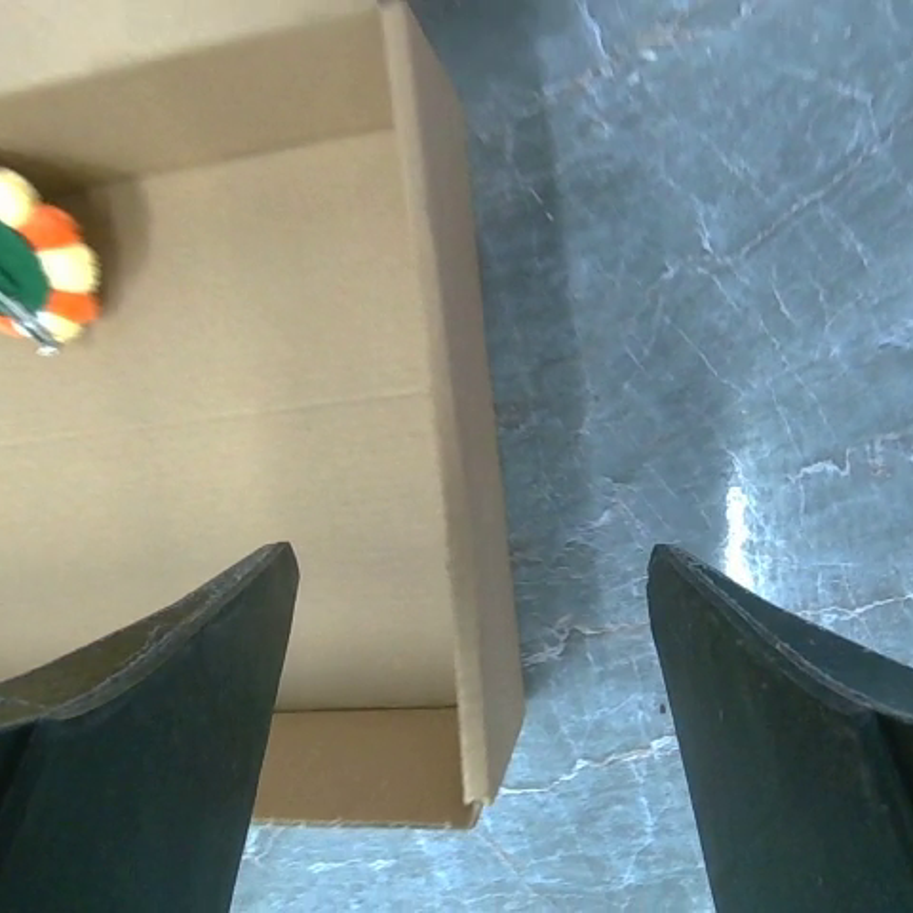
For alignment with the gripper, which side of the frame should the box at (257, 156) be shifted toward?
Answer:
right
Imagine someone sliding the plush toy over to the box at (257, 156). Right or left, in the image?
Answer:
right
